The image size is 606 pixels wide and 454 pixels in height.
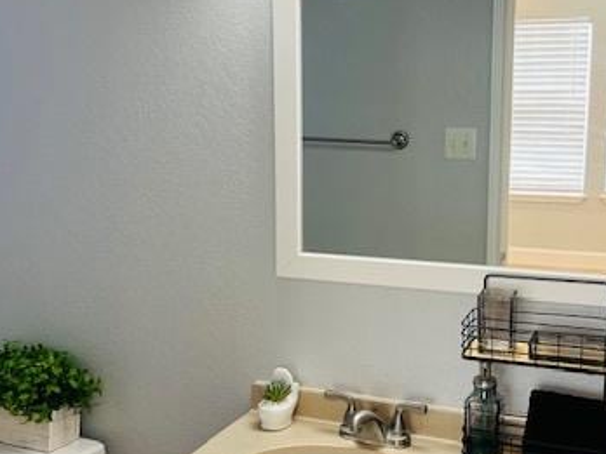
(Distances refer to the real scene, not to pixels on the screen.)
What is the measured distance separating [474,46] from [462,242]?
394 mm

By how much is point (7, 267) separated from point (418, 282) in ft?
3.56

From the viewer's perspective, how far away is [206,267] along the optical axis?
73.1 inches

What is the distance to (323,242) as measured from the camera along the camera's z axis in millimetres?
1751

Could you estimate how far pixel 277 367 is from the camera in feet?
5.94

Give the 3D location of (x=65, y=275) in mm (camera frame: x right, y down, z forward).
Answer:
(-588, 121, 2017)

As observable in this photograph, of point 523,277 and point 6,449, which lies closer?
point 523,277

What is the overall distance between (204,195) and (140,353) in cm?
43

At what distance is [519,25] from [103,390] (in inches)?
50.8

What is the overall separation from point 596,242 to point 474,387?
365 millimetres

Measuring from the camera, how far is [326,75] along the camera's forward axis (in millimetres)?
1728

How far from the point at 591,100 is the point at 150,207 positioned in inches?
39.2

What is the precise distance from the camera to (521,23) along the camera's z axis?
155 centimetres

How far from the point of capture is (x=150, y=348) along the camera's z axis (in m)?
1.95

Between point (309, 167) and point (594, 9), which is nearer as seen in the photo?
point (594, 9)

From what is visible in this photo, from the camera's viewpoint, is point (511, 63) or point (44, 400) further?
point (44, 400)

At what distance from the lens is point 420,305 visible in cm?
166

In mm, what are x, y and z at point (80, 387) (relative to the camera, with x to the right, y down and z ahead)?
(-526, 380, 1931)

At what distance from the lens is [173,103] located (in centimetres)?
184

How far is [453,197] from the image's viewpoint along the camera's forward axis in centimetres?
165

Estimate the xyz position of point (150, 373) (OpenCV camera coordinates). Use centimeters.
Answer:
(-37, 35, 195)
